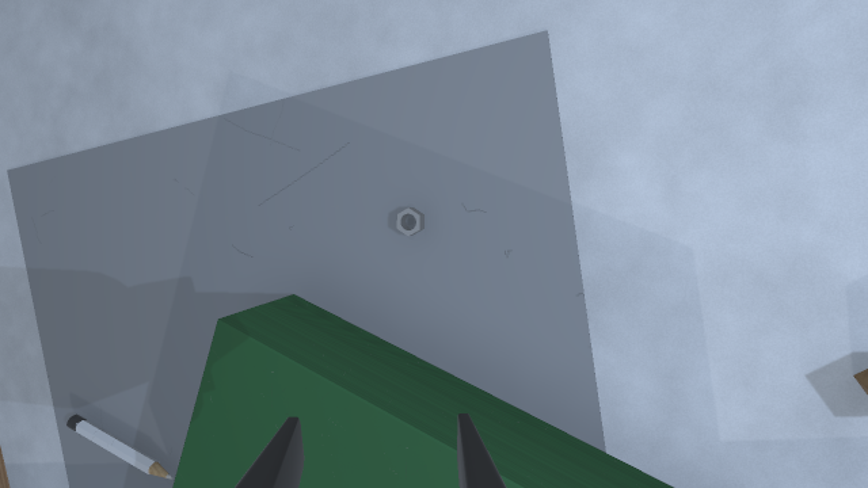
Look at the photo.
1. lateral offset of the pencil from the gripper fingers? Report lengths in cm. Format: JSON Positive means right.
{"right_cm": -19.9}
2. My fingers vs the surface at (524,27): how far apart, left to right? Report lengths in cm. Format: JSON Use signs: + is right.
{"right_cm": 5.9}
3. gripper has to go right for the surface at (121,247)? Format: JSON
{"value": false}
4. What's the planar correction from the current tool axis to the surface at (791,195)? Report lengths in cm. Format: JSON Positive means right and down.
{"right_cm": 16.5, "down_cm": -2.0}
5. in my own camera frame should I move up or down so I'm pointing straight at the pencil
Format: JSON
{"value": "down"}
